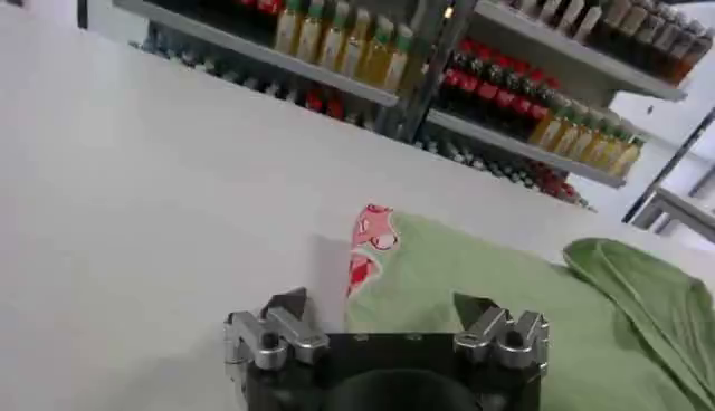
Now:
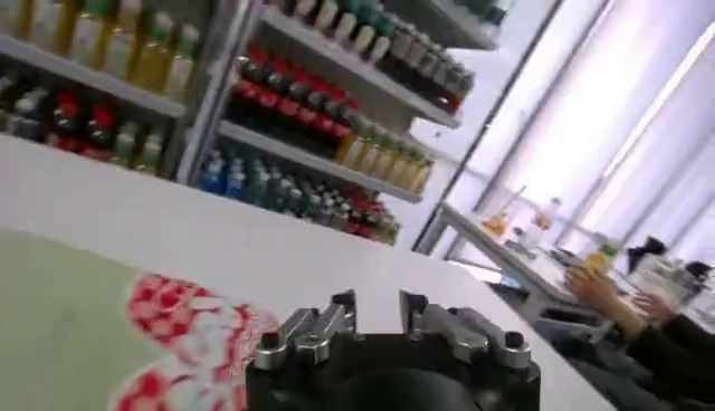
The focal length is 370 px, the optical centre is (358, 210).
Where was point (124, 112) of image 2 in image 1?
[345, 105]
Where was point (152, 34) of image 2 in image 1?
[377, 37]
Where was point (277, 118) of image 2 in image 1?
[476, 102]
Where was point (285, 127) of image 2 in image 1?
[482, 111]
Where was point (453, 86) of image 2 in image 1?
[680, 50]
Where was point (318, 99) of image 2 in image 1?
[517, 82]
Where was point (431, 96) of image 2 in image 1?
[649, 65]
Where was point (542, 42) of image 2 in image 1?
out of view
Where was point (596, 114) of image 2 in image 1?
out of view
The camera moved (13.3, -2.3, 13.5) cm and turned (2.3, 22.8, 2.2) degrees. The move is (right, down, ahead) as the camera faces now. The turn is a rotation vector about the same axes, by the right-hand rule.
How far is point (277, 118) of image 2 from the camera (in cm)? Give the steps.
Same point in image 1: (476, 102)
Lens distortion: small
With the camera's turn undone = (476, 102) rotated by (-2.3, -22.8, -2.2) degrees = (321, 121)
Shift in x = 321 − 277 = 44 px
Pixels from centre = 321 − 358 = -37 px
Depth = (focal length × move right − pixels from centre × move ahead) ÷ shift = (370 × 13.3 − (-37) × 13.5) ÷ 44 = (4921 − (-499.5)) ÷ 44 = 5420.5 ÷ 44 = 123.2 cm
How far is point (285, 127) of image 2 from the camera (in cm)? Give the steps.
Same point in image 1: (482, 111)
Lens distortion: small
With the camera's turn undone = (482, 111) rotated by (-2.3, -22.8, -2.2) degrees = (327, 130)
Shift in x = 327 − 285 = 42 px
Pixels from centre = 327 − 358 = -31 px
Depth = (focal length × move right − pixels from centre × move ahead) ÷ shift = (370 × 13.3 − (-31) × 13.5) ÷ 42 = (4921 − (-418.5)) ÷ 42 = 5339.5 ÷ 42 = 127.1 cm
